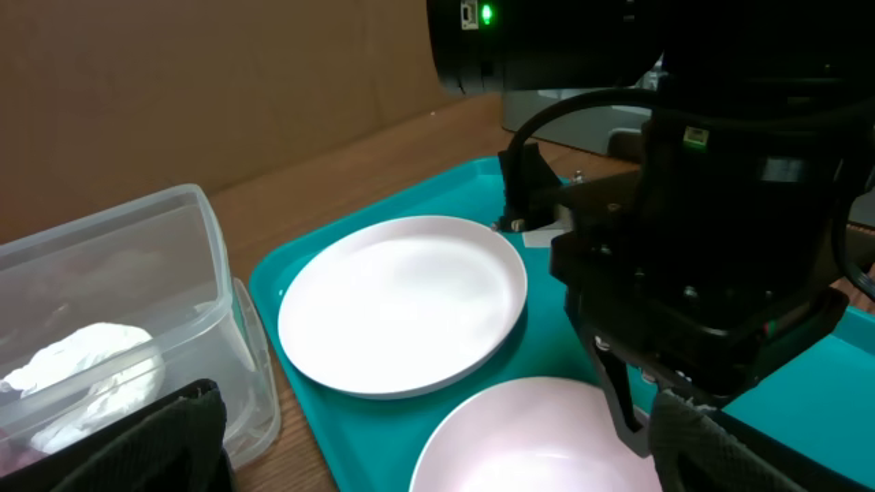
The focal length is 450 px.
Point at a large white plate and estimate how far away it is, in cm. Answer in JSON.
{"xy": [405, 299], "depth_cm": 34.8}
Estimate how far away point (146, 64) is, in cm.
48.0
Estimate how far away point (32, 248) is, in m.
0.31
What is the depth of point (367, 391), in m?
0.27
